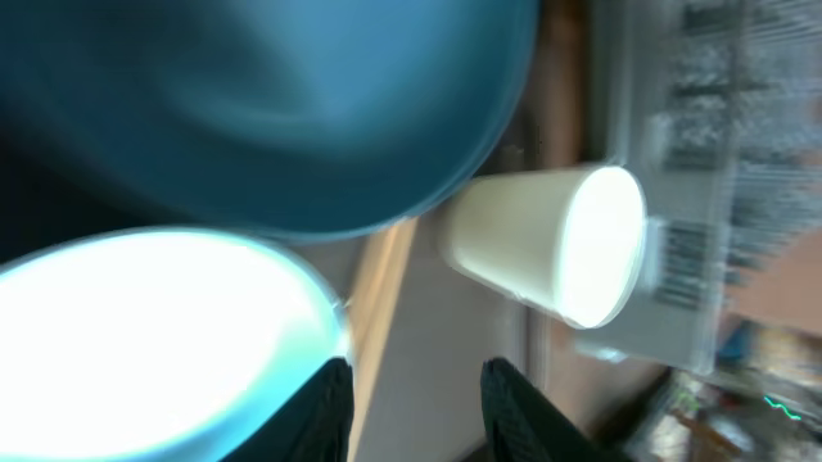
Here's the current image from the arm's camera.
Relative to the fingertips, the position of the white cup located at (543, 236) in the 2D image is higher.
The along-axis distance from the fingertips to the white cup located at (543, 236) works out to 9.4 cm.
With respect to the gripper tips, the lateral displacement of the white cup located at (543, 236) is 5.8 cm right.
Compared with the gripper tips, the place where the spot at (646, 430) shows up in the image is lower.
